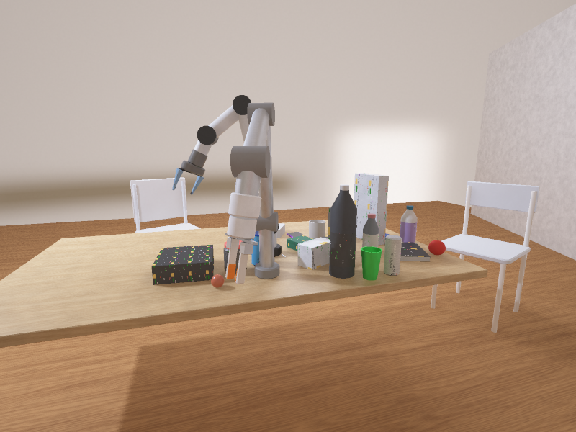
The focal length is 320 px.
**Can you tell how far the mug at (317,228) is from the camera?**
It's 1.55 m away.

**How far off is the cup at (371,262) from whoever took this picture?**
Close to 1.05 m.

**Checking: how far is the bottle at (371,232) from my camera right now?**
Its depth is about 1.22 m.

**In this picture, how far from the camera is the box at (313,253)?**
Somewhere near 1.15 m.

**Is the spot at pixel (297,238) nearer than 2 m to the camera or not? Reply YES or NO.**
YES

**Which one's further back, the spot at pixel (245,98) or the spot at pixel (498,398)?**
It would be the spot at pixel (498,398).

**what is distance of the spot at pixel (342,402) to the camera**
I'd say 1.39 m.

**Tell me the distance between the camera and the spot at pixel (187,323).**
2.03 m or so.

